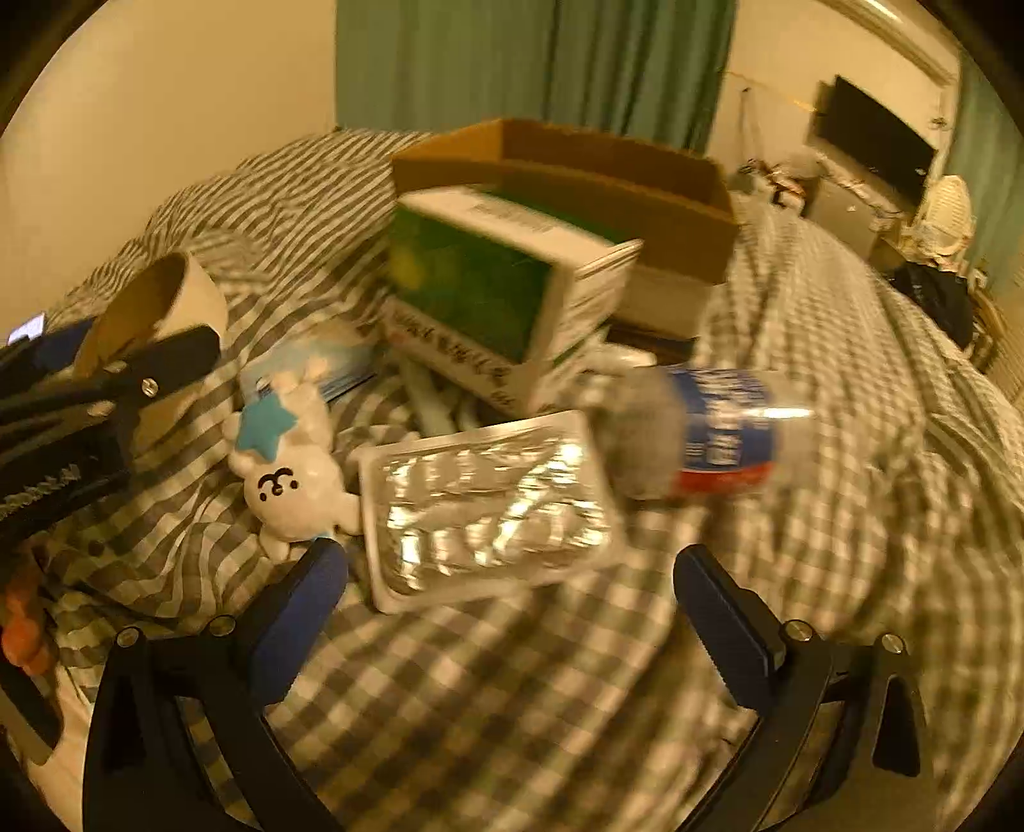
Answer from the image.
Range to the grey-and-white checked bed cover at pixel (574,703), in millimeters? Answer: about 117mm
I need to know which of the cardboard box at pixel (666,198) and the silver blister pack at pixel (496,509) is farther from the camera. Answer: the cardboard box
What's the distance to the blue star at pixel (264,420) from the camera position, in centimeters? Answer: about 13.8cm
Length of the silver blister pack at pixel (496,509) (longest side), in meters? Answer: about 0.097m
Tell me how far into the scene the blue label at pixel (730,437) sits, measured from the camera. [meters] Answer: about 0.144m
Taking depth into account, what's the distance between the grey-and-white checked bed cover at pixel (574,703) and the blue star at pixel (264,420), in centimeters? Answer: about 16.1cm
